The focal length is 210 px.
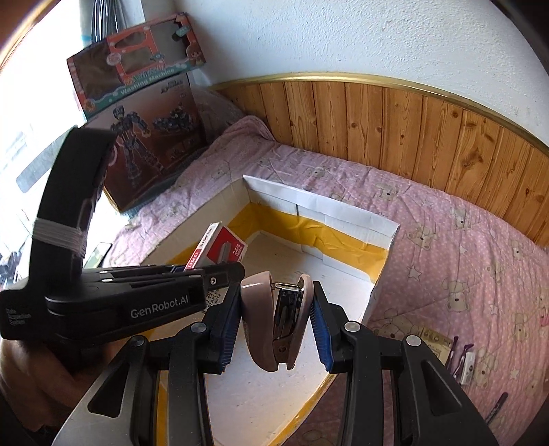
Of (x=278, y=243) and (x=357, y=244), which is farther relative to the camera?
(x=278, y=243)

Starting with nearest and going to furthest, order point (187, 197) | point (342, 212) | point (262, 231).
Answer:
point (342, 212)
point (262, 231)
point (187, 197)

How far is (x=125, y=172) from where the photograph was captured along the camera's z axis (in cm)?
53.6

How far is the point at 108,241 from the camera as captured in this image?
46.8 cm

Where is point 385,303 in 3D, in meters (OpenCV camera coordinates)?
(0.153, 0.097, 0.250)

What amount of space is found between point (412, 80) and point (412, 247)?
337 mm

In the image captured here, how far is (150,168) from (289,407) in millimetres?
748

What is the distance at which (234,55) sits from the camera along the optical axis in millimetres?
491

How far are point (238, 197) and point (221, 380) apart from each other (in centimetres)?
25.8

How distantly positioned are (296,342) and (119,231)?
59.9cm

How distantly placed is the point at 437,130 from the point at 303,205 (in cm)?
35.7

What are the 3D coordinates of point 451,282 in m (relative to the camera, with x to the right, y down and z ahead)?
(0.278, 0.078, 0.237)

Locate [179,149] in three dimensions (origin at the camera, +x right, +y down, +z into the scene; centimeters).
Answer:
(-35.2, -30.6, 68.4)

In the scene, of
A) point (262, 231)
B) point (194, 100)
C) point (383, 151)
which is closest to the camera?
point (262, 231)

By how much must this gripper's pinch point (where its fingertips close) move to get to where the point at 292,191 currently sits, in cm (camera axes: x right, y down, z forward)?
(2.1, -8.7, 12.7)

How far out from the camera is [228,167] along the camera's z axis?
1.894 ft

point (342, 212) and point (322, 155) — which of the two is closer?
point (342, 212)

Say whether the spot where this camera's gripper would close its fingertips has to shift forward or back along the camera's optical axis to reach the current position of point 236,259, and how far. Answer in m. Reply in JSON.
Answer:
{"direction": "forward", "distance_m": 0.048}

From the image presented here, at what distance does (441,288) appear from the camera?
237 millimetres

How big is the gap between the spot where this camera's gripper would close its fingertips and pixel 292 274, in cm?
18.4

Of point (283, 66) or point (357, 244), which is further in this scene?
point (283, 66)

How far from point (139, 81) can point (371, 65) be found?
66.9 centimetres

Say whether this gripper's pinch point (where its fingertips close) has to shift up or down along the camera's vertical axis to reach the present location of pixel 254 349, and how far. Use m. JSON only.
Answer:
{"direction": "down", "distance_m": 0.028}

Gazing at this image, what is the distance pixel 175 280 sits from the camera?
95 millimetres

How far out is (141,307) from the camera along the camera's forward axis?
0.071m

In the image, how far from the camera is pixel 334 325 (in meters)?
0.079

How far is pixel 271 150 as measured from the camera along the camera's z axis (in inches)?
24.22
